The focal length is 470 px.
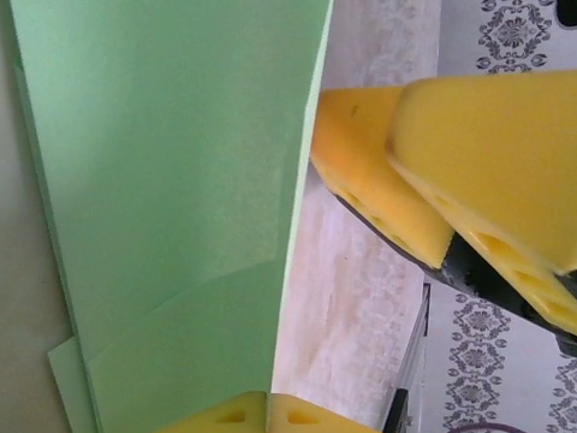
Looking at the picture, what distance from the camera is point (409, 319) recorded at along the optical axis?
48.6 cm

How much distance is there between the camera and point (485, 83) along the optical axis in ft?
0.261

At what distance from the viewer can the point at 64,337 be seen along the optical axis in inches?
2.91

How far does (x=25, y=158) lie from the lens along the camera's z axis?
66 millimetres

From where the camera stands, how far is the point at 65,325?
74mm

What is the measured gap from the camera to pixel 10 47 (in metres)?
0.063

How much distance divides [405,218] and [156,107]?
0.269ft

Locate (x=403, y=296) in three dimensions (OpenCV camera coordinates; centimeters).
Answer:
(10.4, 7.3, 43.2)

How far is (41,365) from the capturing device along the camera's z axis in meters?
0.070

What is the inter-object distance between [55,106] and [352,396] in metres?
0.252

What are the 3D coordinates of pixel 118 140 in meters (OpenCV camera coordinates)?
(-0.028, -0.012, 0.076)

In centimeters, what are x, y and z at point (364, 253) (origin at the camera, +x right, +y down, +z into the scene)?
(4.3, 2.1, 27.3)

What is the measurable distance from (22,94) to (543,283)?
90mm

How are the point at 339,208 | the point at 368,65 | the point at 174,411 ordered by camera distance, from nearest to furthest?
the point at 174,411, the point at 339,208, the point at 368,65

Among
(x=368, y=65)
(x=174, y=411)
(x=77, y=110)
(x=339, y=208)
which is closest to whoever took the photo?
(x=77, y=110)

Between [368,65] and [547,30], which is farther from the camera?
[547,30]

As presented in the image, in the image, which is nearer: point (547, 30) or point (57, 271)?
point (57, 271)

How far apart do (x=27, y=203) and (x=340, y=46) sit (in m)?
0.160

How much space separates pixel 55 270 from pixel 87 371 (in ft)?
0.063

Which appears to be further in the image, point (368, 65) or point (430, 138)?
point (368, 65)

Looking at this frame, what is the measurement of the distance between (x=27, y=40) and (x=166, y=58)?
2.3 cm

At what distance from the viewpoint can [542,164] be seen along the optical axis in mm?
76

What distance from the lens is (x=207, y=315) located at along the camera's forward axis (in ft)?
0.307
